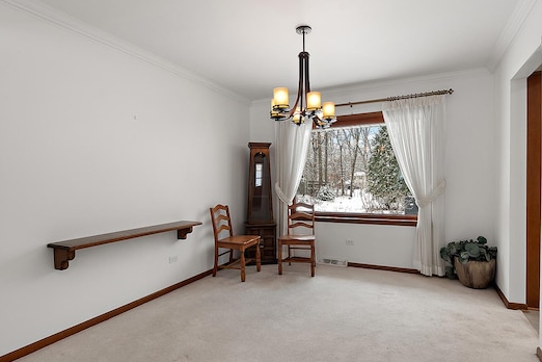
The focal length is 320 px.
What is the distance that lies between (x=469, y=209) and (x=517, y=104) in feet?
4.86

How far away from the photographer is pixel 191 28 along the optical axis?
3.01 meters

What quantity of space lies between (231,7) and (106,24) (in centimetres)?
118

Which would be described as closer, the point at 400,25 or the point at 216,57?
the point at 400,25

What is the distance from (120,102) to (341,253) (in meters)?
3.54

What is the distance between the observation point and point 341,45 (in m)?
3.31

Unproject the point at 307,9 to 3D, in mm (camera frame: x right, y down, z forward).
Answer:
(306, -1394, 2636)

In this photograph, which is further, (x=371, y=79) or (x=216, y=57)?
(x=371, y=79)

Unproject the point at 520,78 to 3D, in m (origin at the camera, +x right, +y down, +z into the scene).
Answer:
(2.40, -0.98, 2.99)

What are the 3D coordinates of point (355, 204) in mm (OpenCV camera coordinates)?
(1321, 363, 4936)

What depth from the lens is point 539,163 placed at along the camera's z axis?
2.94 m

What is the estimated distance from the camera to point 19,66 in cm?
257

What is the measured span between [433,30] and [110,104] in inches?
125

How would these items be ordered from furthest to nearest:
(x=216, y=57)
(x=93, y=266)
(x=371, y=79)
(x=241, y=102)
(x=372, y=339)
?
(x=241, y=102)
(x=371, y=79)
(x=216, y=57)
(x=93, y=266)
(x=372, y=339)

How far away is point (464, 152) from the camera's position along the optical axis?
4.04 metres

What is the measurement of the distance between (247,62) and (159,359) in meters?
3.11

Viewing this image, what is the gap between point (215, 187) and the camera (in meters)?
4.72

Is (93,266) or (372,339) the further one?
(93,266)

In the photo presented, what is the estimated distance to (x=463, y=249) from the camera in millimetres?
3825

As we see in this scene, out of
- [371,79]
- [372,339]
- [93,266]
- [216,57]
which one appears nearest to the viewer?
[372,339]

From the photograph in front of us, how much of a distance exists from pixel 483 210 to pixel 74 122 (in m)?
4.59

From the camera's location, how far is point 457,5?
2.54m

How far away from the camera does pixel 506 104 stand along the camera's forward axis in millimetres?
3254
